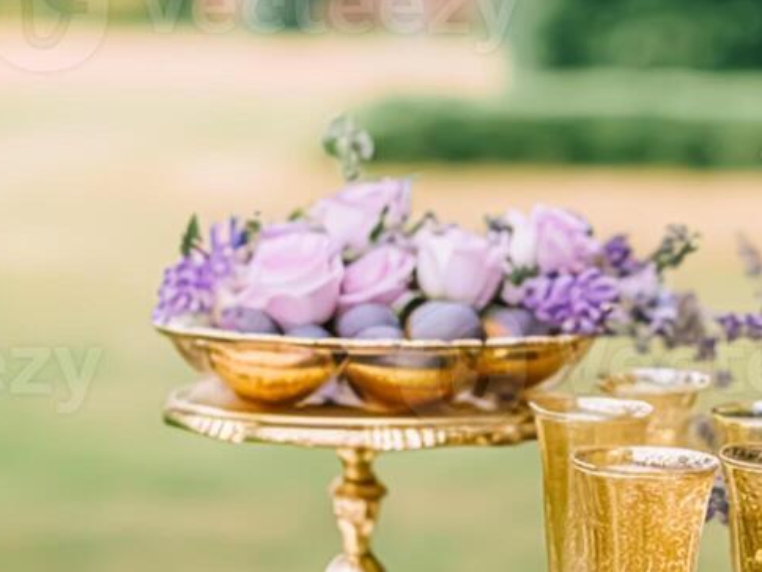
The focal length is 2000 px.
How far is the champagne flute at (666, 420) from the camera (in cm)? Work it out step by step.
Edges: (600, 383), (711, 383)
Real size: about 7.7 cm
Size in pixels = 711 - 600 = 111 px
Depth = focal length * real size / size in pixels = 2000 * 7.7 / 111 = 138.7 cm
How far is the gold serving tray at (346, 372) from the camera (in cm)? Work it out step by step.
Edges: (159, 333), (591, 344)
Real size: about 31.2 cm
Size in pixels = sqrt((591 - 159)^2 + (344 - 333)^2) = 432 px
Depth = focal length * real size / size in pixels = 2000 * 31.2 / 432 = 144.4 cm
